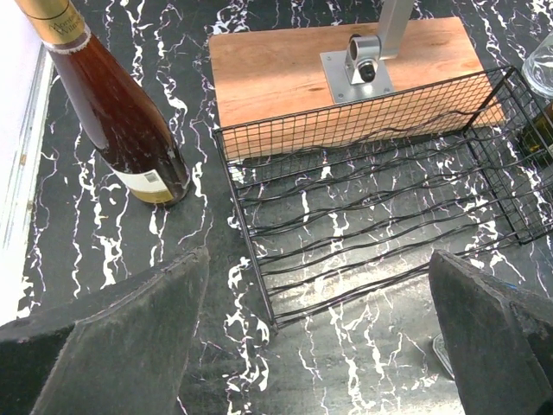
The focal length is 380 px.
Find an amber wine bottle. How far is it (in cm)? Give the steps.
Position in the image: (120, 121)
Endpoints: (76, 114), (130, 78)
Span in pixels = sqrt((130 - 76)**2 + (114 - 78)**2) = 65 px
Real span ~ 5.6 cm
Depth = focal length * real span / span in pixels = 380 * 5.6 / 65 = 32.7 cm
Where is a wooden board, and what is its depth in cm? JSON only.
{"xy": [284, 70], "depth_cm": 57.6}
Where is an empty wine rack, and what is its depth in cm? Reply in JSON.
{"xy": [370, 199], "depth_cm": 52.8}
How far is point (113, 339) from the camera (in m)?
0.083
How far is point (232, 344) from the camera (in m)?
0.440
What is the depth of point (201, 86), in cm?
56.3
